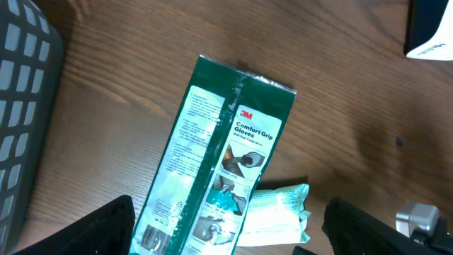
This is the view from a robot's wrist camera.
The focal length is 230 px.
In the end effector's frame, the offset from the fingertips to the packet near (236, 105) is 0.012 m to the right, 0.035 m down and 0.217 m forward.
